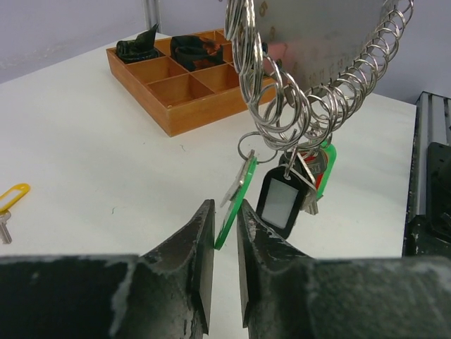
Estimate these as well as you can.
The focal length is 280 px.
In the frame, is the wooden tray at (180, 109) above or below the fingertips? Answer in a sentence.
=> The wooden tray at (180, 109) appears above the fingertips in the frame.
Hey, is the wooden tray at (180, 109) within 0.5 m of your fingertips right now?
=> yes
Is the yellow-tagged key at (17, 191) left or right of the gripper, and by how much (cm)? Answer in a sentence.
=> The lateral move that lines the hand up with the yellow-tagged key at (17, 191) is 25.3 cm left.
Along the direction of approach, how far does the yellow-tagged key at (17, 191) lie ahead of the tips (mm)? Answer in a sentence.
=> Looking down the gripper's axis, the fingertips are behind the yellow-tagged key at (17, 191) by 111 mm.
